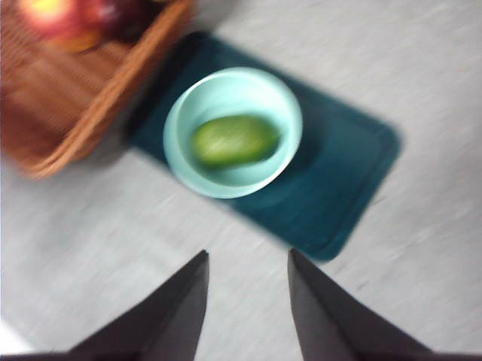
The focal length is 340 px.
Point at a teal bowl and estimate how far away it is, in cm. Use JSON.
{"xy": [233, 90], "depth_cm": 33.9}
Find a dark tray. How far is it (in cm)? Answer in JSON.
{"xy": [313, 204], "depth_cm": 33.8}
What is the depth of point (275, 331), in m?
0.325
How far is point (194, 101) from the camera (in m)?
0.332
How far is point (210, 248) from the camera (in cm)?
35.0
